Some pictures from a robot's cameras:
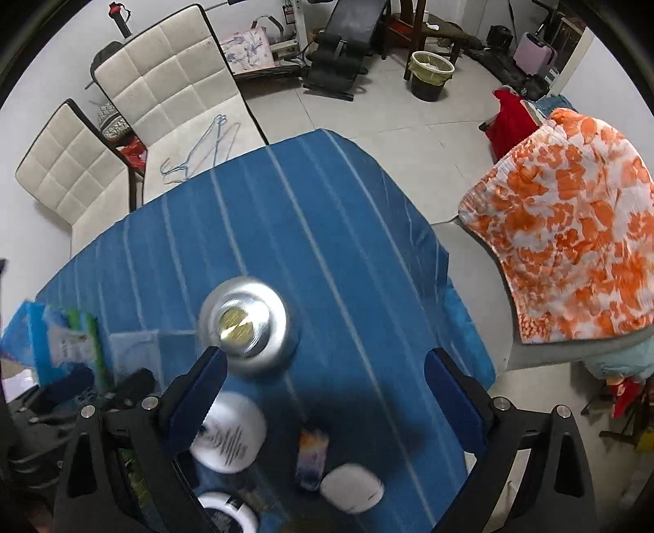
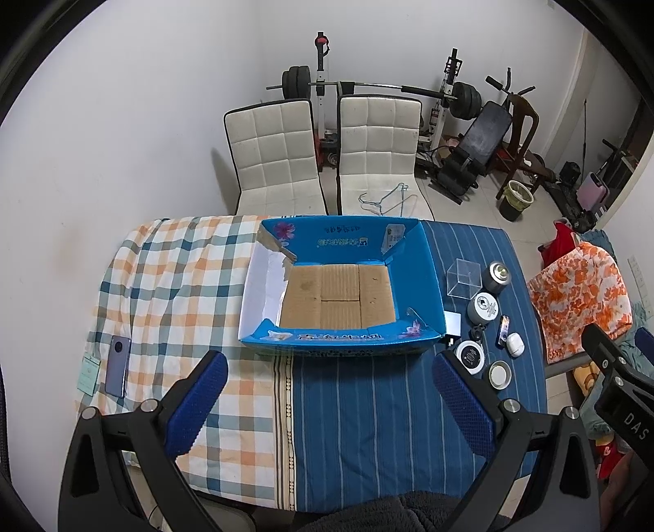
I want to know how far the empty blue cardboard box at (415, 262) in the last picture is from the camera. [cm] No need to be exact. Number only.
48
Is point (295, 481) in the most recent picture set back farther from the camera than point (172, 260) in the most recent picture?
no
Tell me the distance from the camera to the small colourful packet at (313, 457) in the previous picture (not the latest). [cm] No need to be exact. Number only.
17
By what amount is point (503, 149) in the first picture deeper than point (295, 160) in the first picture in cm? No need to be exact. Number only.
68
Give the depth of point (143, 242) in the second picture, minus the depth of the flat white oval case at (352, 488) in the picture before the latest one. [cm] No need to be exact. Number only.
43
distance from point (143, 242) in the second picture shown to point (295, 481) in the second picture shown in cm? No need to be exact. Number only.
72
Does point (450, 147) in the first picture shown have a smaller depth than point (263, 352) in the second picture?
no
